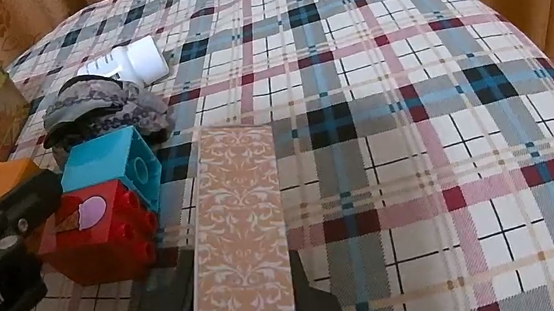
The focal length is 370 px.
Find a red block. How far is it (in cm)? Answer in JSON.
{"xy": [100, 233], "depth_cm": 13.2}
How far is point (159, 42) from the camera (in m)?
0.285
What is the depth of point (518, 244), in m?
0.095
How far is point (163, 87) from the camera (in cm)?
23.9
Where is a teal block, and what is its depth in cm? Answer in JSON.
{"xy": [112, 161], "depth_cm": 15.6}
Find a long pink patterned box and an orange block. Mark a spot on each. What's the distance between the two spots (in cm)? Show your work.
Long pink patterned box: pixel (241, 239), depth ≈ 9.7 cm
Orange block: pixel (2, 182), depth ≈ 16.5 cm
Gap in the image plane ≈ 12.4 cm
Depth gap = 16.5 - 9.7 = 6.8 cm
Total distance = √(gap in the image plane² + depth gap²) = √(12.4² + 6.8²) = 14.1 cm
